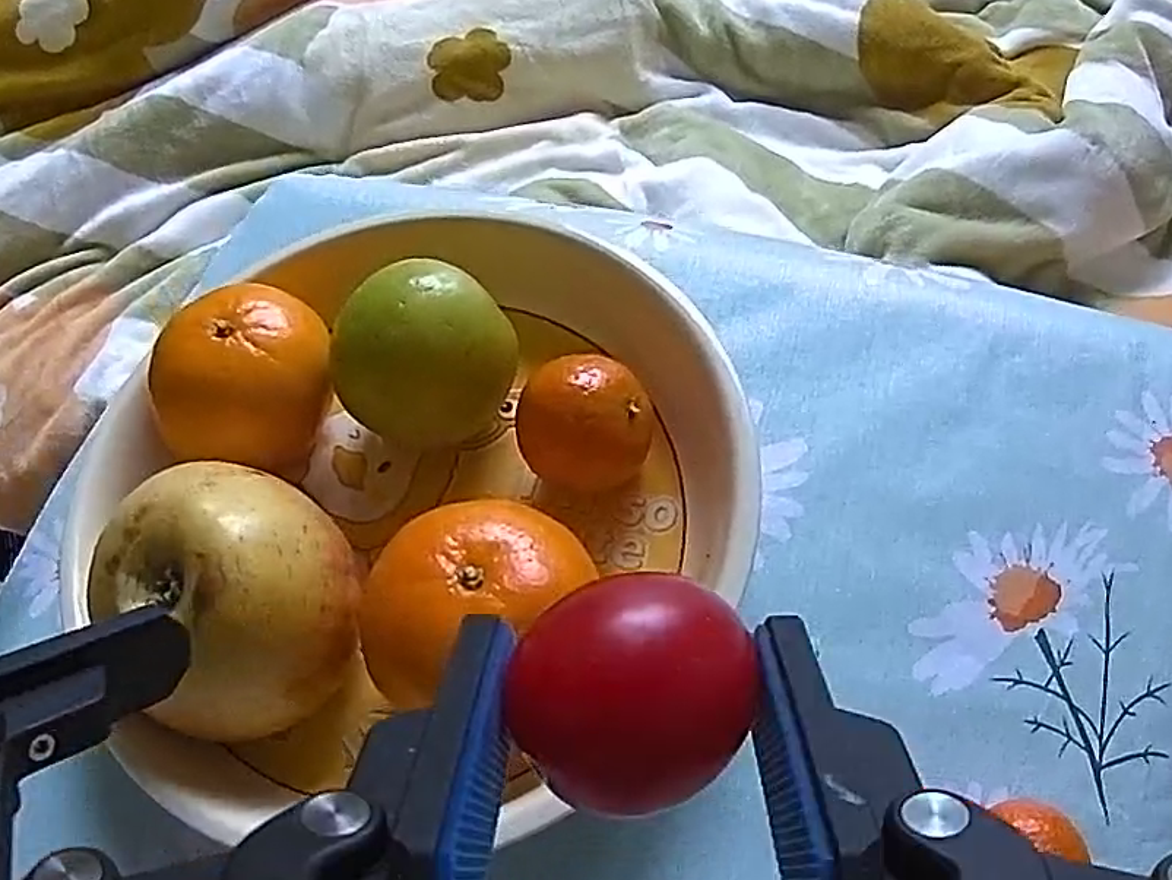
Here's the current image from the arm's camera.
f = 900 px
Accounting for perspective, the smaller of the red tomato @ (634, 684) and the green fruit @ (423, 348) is the red tomato.
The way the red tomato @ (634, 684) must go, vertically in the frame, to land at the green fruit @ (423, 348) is up.
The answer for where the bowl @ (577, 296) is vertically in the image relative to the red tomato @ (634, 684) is up.
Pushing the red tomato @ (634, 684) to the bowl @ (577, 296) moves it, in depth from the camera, farther
